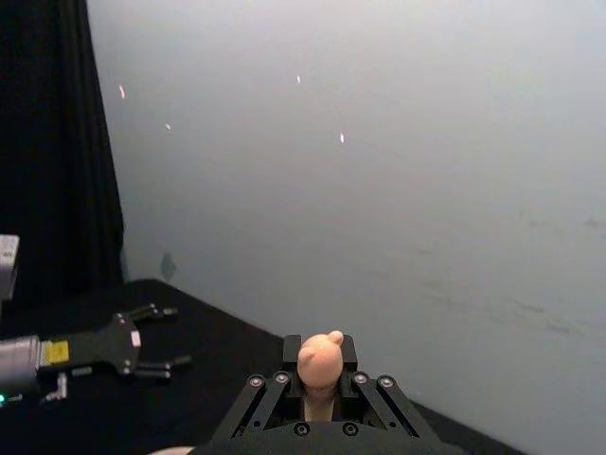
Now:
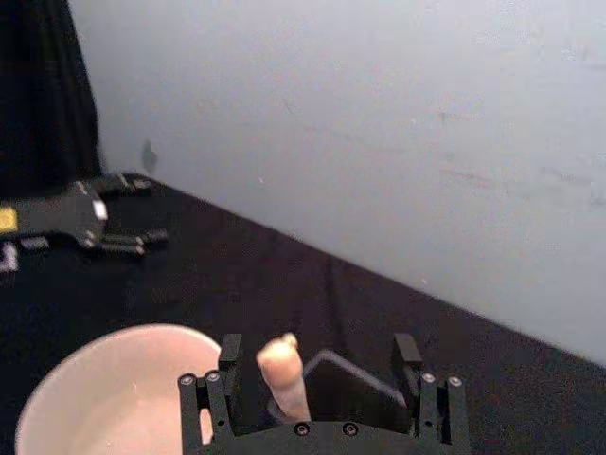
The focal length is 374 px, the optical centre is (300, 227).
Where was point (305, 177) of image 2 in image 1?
[308, 293]
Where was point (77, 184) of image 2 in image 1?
[116, 315]
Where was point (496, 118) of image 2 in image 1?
[463, 256]
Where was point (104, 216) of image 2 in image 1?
[139, 344]
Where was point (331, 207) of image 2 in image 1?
[332, 320]
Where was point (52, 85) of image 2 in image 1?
[88, 204]
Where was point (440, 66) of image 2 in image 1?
[414, 213]
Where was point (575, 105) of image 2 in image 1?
[521, 250]
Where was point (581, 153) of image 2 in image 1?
[533, 287]
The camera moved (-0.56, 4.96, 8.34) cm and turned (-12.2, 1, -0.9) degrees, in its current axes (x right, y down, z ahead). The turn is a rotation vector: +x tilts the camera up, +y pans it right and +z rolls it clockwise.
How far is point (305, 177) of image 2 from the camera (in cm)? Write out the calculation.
In image 1: (308, 293)
Lens distortion: small
With the camera's turn undone = (308, 293) rotated by (12.2, -1, 0.9) degrees = (301, 213)
Parallax in y = 213 - 177 = 36 px
Pixels from centre = 213 - 227 = -14 px
Depth = (focal length * move down - pixels from centre * move ahead) / parallax = (374 * 4.96 - (-14) * 8.34) / 36 = (1855.04 - (-116.76)) / 36 = 1971.8 / 36 = 54.8 cm
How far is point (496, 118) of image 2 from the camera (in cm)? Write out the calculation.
In image 1: (463, 256)
Lens distortion: small
With the camera's turn undone = (463, 256) rotated by (12.2, -1, 0.9) degrees = (456, 179)
Parallax in y = 179 - 118 = 61 px
Pixels from centre = 179 - 227 = -48 px
Depth = (focal length * move down - pixels from centre * move ahead) / parallax = (374 * 4.96 - (-48) * 8.34) / 61 = (1855.04 - (-400.32)) / 61 = 2255.36 / 61 = 37.0 cm
